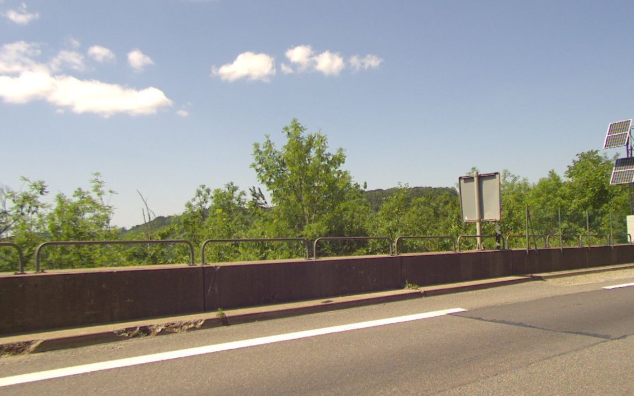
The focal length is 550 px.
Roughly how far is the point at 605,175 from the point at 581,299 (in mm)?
25573

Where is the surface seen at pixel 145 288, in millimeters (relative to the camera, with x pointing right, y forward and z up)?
(-2509, 7944, -1274)

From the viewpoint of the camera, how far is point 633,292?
12.3 m

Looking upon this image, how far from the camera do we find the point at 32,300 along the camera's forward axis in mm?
6926

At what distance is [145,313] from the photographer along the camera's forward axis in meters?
7.92

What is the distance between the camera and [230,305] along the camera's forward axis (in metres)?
8.90

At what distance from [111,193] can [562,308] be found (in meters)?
11.3

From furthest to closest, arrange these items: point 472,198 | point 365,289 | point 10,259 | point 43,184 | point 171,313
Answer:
point 43,184 > point 10,259 > point 472,198 > point 365,289 > point 171,313

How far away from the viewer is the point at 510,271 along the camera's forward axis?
1521 cm

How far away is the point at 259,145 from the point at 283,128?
97 cm

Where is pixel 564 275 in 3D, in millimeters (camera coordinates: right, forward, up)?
(7203, 15829, -2158)

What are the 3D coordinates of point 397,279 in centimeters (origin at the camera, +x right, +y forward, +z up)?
(176, 1185, -171)

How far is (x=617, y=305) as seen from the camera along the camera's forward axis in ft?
33.8

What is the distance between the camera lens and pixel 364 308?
32.0 feet

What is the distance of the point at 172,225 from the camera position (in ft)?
76.0

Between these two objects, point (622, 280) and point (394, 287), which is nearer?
point (394, 287)

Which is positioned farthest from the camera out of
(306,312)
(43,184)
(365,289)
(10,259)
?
(43,184)

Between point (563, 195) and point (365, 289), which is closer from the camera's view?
point (365, 289)

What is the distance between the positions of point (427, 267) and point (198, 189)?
55.2 feet

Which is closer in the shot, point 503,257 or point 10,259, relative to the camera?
point 503,257

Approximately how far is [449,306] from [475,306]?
21.1 inches

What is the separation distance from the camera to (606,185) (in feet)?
107

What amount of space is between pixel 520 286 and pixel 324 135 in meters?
8.11
